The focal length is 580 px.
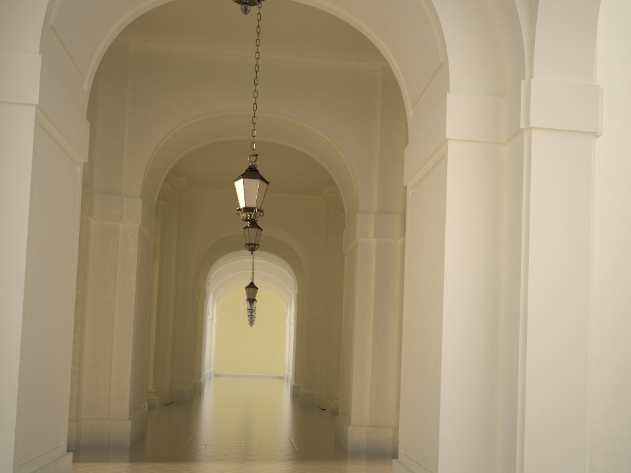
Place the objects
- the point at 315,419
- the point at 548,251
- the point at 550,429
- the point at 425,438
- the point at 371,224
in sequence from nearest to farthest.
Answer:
the point at 550,429, the point at 548,251, the point at 425,438, the point at 371,224, the point at 315,419

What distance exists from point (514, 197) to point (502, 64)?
133 centimetres

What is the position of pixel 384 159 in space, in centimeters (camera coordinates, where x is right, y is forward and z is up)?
(117, 1008, 127)

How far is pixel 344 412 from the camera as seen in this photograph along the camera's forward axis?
10145 millimetres

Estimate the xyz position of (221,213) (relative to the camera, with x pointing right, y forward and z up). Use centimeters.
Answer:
(-293, 1833, 69)

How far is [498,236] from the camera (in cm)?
535

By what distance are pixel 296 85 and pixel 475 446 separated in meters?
7.11

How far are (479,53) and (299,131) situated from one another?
208 inches

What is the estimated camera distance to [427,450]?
521cm

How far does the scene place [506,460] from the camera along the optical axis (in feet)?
15.6

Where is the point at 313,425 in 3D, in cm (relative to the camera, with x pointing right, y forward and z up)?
(-5, 1251, -423)

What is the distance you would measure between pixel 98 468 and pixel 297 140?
6.66 metres

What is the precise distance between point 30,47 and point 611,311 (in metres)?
6.62

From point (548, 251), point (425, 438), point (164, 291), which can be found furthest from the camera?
point (164, 291)

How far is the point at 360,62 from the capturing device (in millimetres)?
10372

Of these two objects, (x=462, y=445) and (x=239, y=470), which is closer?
(x=462, y=445)

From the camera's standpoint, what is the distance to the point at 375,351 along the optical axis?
9.40m

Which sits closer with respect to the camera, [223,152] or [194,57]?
[194,57]

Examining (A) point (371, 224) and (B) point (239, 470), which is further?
(A) point (371, 224)

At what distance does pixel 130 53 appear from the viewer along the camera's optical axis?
10.1 m

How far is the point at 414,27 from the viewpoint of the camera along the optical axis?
6.21m

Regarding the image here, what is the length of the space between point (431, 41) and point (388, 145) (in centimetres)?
418

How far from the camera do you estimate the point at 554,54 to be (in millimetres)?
5293
